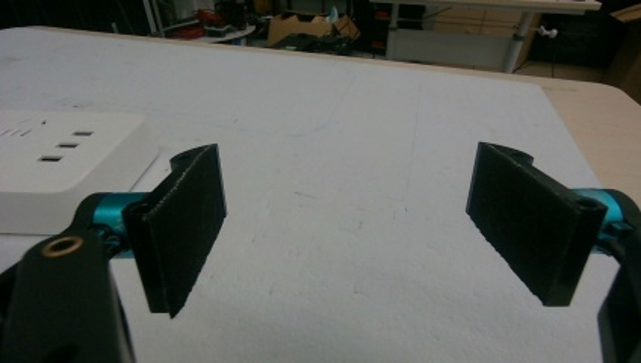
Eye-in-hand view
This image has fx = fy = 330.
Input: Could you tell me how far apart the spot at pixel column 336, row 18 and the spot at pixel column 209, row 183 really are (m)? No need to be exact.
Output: 2.70
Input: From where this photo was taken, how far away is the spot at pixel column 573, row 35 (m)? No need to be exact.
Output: 2.02
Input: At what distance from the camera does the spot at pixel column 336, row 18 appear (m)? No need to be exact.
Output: 2.49
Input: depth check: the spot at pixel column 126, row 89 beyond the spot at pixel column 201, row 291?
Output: Yes
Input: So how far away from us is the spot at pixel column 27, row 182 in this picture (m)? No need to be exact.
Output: 0.16
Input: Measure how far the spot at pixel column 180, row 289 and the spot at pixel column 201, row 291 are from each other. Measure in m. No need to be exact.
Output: 0.08
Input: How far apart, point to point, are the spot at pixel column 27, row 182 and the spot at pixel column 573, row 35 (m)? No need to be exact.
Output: 2.69
